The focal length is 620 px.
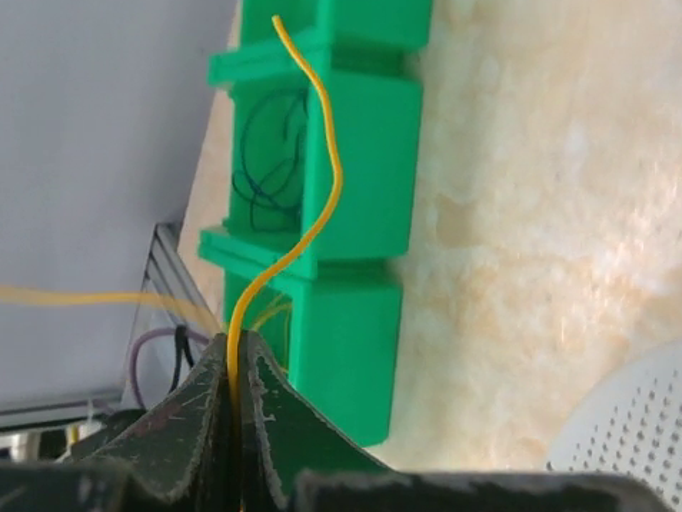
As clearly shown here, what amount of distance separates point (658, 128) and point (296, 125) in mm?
262

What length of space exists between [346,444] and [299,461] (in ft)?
0.03

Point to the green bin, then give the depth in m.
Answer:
(336, 325), 0.355 m

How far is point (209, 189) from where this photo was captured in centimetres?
60.5

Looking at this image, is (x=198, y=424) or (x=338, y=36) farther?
(x=338, y=36)

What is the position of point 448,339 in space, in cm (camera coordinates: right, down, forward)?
(5.9, 4.7, 36.0)

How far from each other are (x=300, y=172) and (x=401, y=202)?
11.9 cm

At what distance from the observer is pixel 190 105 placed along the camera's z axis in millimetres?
648

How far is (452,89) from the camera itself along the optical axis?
1.161 feet

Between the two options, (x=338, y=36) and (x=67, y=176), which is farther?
(x=67, y=176)

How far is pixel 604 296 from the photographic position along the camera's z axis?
0.29 m

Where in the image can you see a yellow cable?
(336, 186)

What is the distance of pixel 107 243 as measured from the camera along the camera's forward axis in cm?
69.3

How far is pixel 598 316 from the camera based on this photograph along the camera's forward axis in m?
0.29

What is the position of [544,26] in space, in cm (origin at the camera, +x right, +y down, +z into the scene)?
(9.5, -10.9, 30.9)

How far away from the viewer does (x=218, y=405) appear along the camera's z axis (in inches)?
3.79

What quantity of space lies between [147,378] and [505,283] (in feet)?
1.79

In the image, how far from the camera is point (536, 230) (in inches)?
12.35

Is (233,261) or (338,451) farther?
(233,261)
